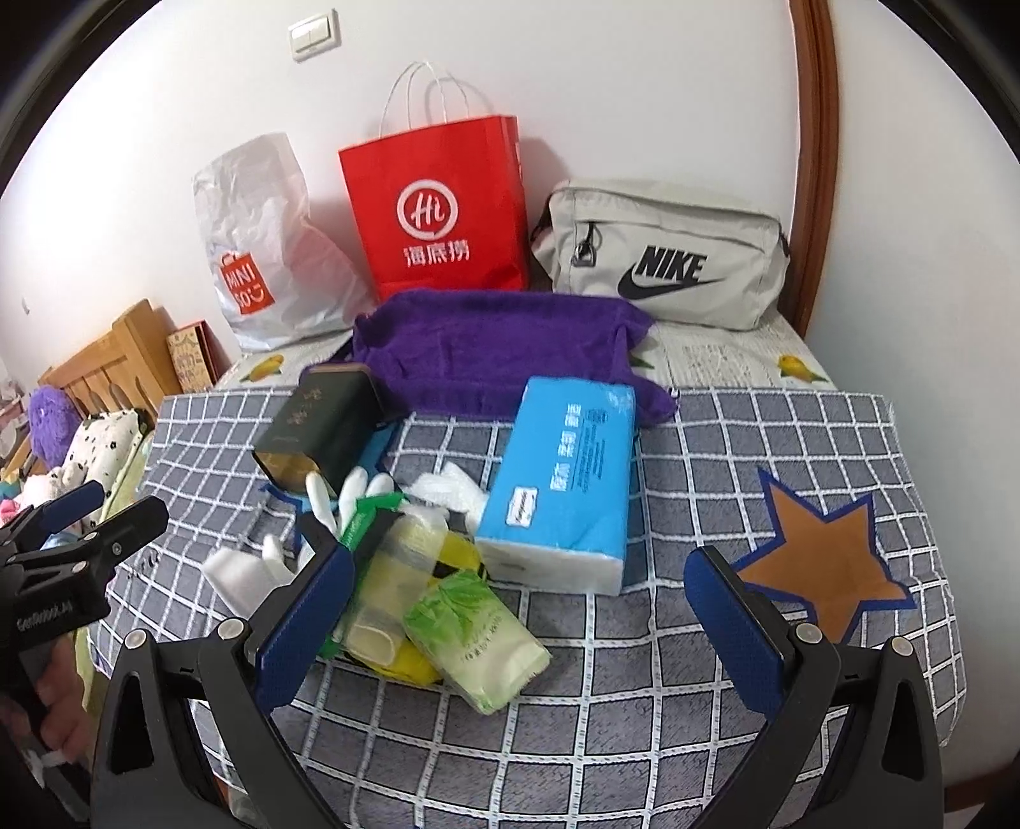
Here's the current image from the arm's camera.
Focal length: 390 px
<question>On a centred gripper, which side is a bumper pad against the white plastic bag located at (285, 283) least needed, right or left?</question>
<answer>right</answer>
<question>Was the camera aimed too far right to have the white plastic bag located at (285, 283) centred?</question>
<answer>yes</answer>
